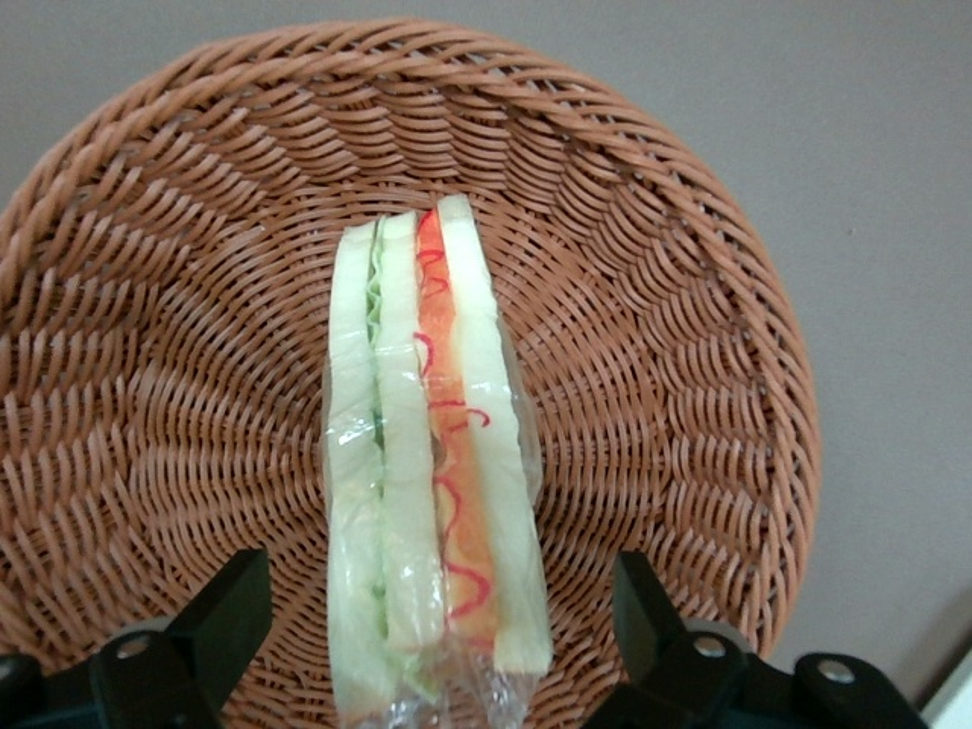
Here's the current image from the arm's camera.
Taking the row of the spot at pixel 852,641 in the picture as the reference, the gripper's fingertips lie above it.
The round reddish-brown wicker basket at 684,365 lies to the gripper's right.
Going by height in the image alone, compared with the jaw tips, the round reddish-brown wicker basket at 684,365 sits higher.
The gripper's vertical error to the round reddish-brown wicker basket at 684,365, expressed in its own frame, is 5 cm up.
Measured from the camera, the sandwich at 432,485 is 14 cm away.
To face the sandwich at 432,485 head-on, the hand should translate 0 cm left and 3 cm up.
